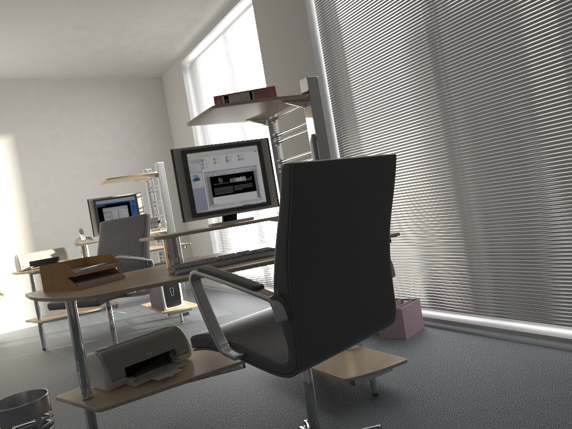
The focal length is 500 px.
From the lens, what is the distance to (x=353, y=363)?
7.72ft

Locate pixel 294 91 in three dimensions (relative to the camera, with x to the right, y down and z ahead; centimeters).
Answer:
(7, -104, 419)

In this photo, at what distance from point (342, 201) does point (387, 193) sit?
23cm

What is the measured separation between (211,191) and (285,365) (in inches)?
51.8

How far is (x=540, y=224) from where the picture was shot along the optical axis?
255 cm

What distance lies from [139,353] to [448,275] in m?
1.94

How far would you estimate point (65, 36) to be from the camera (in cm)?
502

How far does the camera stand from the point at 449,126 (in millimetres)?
2952

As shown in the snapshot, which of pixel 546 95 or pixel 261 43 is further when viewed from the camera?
pixel 261 43

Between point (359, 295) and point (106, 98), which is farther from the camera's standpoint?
point (106, 98)

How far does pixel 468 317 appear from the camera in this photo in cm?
310

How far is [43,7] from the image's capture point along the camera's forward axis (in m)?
4.34

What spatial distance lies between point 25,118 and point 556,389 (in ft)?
20.3

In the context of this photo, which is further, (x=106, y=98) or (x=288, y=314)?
(x=106, y=98)

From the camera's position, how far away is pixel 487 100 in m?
2.71

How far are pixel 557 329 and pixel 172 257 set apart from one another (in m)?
2.02

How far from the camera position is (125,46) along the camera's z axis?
5.58 metres

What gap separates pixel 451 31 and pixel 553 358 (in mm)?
1832

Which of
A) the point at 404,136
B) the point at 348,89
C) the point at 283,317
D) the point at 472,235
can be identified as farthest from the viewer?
the point at 348,89

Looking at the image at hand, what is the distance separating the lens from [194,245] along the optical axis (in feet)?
22.6

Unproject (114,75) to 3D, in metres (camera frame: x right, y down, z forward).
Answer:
(-2.26, -1.84, 6.53)

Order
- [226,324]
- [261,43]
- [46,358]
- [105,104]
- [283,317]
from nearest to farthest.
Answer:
[283,317] < [226,324] < [46,358] < [261,43] < [105,104]

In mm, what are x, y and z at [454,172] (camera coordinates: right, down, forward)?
(1013, -253, 2970)
